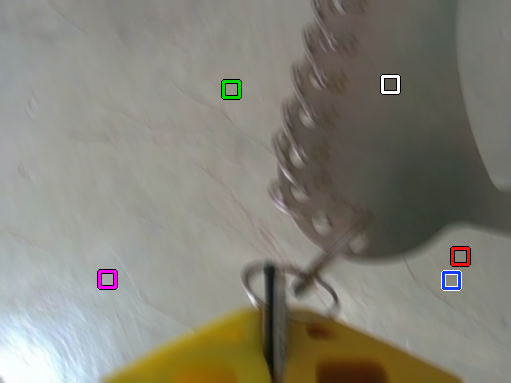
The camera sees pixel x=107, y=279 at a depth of 22.7 cm.
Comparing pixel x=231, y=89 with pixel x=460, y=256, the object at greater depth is pixel x=231, y=89.
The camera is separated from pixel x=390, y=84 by 13.0 cm.
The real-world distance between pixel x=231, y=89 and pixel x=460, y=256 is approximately 9.9 cm.
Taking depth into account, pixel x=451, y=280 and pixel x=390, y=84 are 6.4 cm apart.
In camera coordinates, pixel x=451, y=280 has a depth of 14.5 cm.
